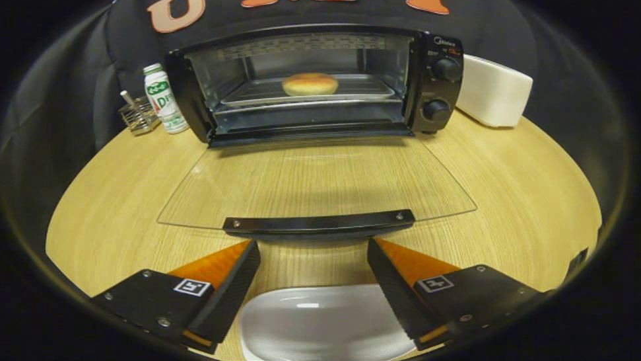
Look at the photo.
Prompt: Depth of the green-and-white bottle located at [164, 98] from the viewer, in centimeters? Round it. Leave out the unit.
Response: 32

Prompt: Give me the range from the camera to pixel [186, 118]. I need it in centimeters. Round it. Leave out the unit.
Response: 25

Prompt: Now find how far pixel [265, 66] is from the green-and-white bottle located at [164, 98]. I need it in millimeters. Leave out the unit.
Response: 231

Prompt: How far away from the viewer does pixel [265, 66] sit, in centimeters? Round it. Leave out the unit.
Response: 39

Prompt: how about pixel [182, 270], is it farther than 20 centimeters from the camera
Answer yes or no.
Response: No.

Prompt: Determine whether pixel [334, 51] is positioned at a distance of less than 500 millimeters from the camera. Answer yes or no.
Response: Yes.

